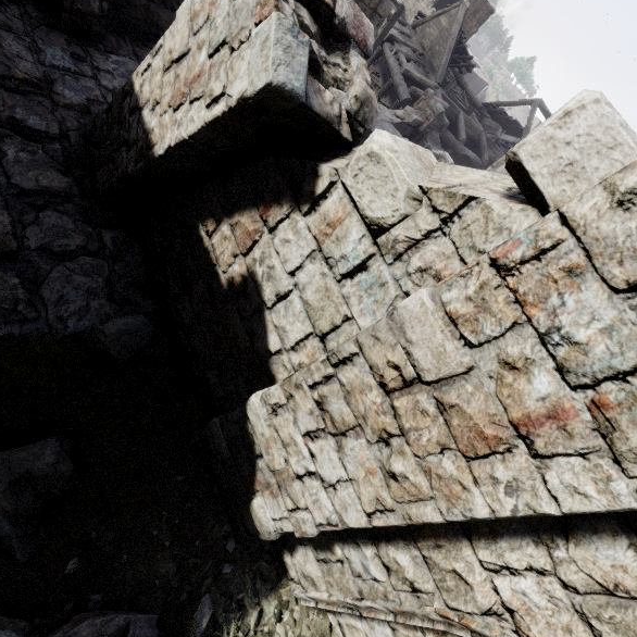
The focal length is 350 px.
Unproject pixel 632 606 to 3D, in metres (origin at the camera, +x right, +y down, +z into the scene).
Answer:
(1.66, 1.52, 1.90)

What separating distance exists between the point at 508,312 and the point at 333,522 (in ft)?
7.26

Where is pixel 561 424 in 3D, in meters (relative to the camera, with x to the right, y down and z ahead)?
(1.14, 0.50, 1.68)

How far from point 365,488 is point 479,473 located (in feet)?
2.97

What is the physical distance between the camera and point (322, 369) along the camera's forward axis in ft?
8.84

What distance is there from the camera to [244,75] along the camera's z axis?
254 centimetres

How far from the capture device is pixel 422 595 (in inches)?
111

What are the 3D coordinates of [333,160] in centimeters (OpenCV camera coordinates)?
(12, -135, 298)

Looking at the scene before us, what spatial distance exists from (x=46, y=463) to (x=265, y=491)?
2.10 m

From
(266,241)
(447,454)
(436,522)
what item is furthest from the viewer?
(266,241)

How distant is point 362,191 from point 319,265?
2.36 feet

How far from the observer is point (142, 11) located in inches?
299

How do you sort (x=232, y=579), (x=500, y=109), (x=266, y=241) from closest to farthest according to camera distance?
(x=266, y=241), (x=232, y=579), (x=500, y=109)

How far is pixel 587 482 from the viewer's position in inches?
64.9

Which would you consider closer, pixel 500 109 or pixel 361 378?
pixel 361 378

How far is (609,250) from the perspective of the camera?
4.81ft

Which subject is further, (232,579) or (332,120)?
(232,579)

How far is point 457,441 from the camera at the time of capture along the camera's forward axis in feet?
6.72

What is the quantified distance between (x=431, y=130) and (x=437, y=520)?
1792 centimetres

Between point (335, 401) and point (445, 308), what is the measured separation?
1.14m

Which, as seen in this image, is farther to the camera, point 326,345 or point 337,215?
point 326,345

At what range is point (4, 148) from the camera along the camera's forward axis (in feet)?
15.9

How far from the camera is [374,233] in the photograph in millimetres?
2567
